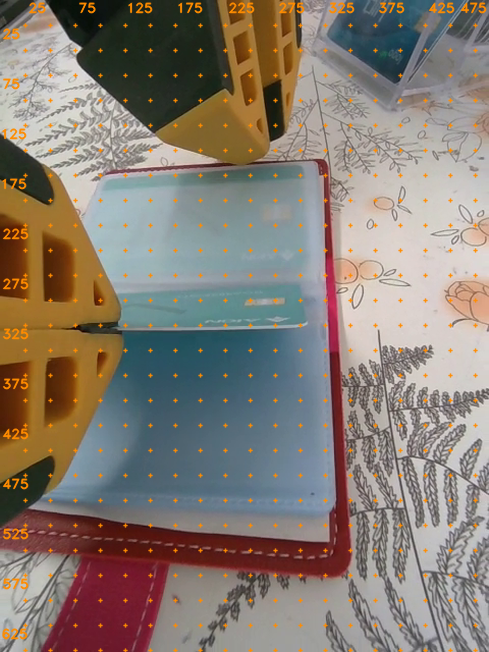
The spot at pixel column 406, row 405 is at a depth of 11.1 centimetres.
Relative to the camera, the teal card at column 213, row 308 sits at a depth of 12.0 centimetres.
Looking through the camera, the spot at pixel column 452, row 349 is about 12.0 centimetres away.
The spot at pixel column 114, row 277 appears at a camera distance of 14.2 centimetres.
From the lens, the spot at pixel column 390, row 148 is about 18.8 centimetres away.
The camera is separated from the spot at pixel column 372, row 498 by 9.8 centimetres.
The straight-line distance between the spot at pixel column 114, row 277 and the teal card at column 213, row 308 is 4.5 centimetres.
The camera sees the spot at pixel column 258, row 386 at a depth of 11.3 centimetres.
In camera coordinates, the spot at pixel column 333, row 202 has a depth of 16.9 centimetres.
